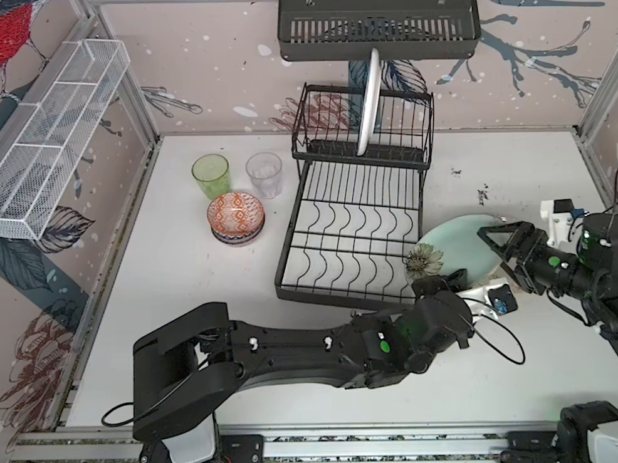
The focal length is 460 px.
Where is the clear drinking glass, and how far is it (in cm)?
(264, 170), 112.9 cm
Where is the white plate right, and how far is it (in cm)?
(371, 99), 78.3 cm
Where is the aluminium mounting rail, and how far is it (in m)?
(590, 460), 0.638 m
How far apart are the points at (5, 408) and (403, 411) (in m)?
0.666
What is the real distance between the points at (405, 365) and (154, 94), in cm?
93.7
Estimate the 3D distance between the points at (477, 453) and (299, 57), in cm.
79.6
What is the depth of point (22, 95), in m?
0.795
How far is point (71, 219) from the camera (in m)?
0.935
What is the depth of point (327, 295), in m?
0.912
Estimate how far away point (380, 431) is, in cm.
78.0
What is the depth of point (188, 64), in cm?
110.6
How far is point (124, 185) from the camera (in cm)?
115.6
